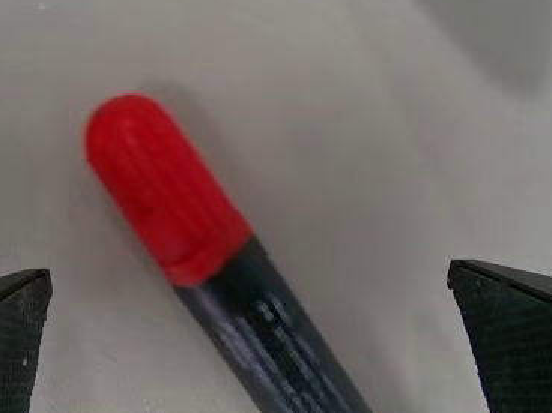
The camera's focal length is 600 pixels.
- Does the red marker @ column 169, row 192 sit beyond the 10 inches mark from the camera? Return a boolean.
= False
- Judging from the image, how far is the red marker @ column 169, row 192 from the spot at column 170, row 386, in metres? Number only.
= 0.041
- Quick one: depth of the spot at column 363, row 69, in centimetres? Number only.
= 13.7
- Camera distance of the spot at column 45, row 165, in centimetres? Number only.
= 11.0
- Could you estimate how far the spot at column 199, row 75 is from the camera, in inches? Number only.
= 4.8
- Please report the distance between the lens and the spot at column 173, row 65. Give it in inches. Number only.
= 4.8
